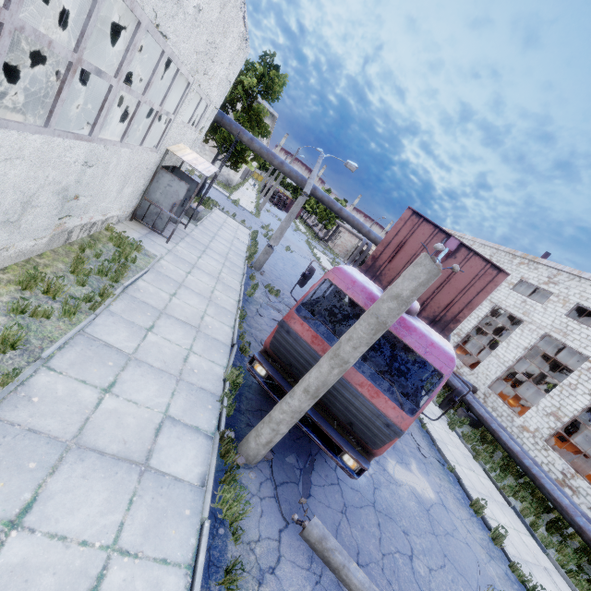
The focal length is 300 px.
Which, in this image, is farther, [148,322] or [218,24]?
[218,24]

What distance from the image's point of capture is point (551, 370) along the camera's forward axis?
112 ft

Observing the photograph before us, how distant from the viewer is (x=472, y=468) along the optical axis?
38.4ft

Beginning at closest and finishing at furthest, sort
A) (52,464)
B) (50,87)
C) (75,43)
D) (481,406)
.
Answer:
1. (52,464)
2. (75,43)
3. (50,87)
4. (481,406)

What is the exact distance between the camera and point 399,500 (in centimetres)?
724

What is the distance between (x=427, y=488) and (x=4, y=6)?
40.2ft

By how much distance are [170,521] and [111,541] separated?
71 cm

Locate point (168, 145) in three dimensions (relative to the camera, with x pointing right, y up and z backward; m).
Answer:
(-4.40, 5.20, -10.23)

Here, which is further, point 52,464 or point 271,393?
point 271,393

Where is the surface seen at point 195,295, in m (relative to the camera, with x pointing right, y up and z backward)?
(-3.16, -0.01, -9.32)

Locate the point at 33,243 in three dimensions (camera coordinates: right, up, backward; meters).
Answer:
(-5.38, 1.07, -6.07)

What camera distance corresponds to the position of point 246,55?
42.0 feet

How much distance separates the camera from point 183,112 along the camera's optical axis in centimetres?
969

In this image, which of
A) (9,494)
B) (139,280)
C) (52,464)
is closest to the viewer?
(9,494)

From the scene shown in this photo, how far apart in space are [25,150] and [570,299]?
2649 cm

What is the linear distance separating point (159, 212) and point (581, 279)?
82.5 ft

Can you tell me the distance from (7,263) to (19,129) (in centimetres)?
280

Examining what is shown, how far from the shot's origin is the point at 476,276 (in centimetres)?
769

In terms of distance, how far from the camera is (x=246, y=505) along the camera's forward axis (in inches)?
170

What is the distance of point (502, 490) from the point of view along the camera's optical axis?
452 inches

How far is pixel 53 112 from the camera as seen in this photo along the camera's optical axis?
4.57 m

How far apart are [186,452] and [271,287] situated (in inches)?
372
